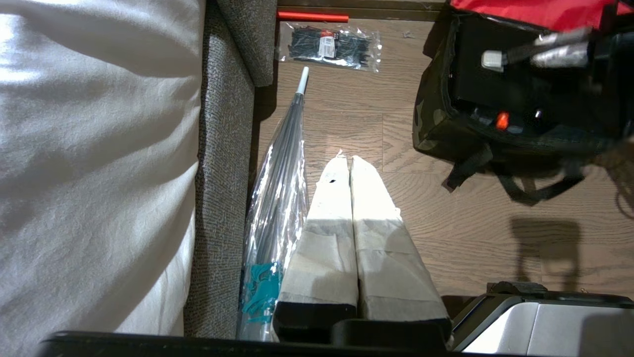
How far is the open camouflage bag near (435, 123) from the spot at pixel (36, 89)? (Unit: m) Tell me briefly. -> About 0.541 metres, straight-line.
Which object has the greater depth, the open camouflage bag near (435, 123) or the spot at pixel (196, 291)? Tell me briefly. -> The open camouflage bag near (435, 123) is more distant.
What's the range from the camera to the spot at pixel (90, 18)? (Unit: m) Tell me briefly. -> Its depth is about 0.180 metres.
What's the distance from my viewpoint to the spot at pixel (39, 68)? (Unit: m) Tell me briefly. -> It's roughly 0.153 metres from the lens.
Check whether the distance from the camera to the spot at pixel (398, 54) exceeds 1 metre. Answer yes or no. -> no
Estimate depth: the spot at pixel (38, 152). (Unit: m) Tell me briefly. -> Roughly 0.154 metres.
